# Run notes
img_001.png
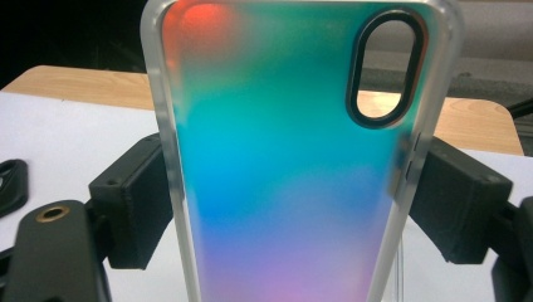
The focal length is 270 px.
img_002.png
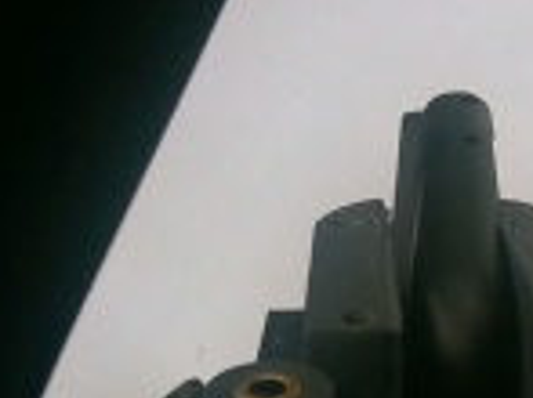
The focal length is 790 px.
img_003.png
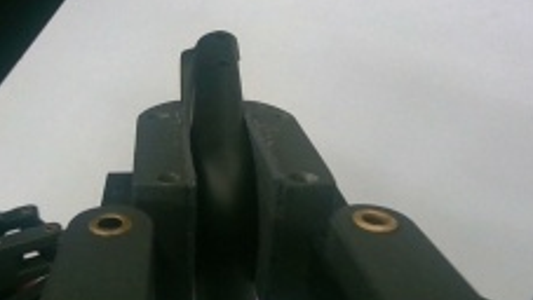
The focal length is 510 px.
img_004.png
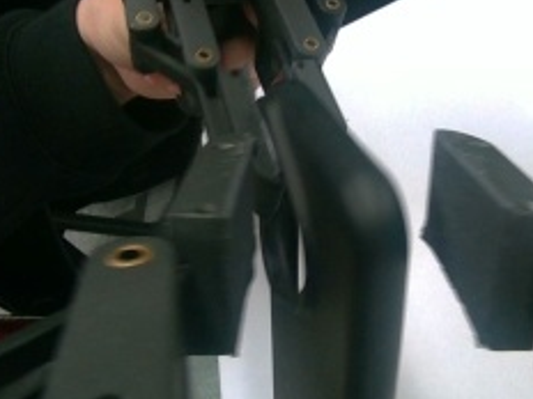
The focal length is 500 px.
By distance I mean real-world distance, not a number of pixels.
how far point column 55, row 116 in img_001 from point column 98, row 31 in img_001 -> about 1.092 m
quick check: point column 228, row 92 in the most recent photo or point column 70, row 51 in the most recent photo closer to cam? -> point column 228, row 92 in the most recent photo
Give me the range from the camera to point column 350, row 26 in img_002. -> about 0.392 m
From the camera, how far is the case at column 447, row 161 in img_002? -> about 0.118 m
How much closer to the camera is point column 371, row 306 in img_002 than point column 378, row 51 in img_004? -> 0.368 m
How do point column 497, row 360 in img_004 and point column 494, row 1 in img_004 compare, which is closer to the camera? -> point column 497, row 360 in img_004
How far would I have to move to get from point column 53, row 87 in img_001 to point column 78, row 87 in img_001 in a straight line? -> about 0.052 m
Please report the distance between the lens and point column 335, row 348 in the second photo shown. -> about 0.078 m
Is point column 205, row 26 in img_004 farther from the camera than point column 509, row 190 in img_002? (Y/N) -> N
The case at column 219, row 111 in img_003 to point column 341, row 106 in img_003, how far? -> about 0.200 m
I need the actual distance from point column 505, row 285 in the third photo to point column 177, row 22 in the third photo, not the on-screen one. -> about 0.290 m
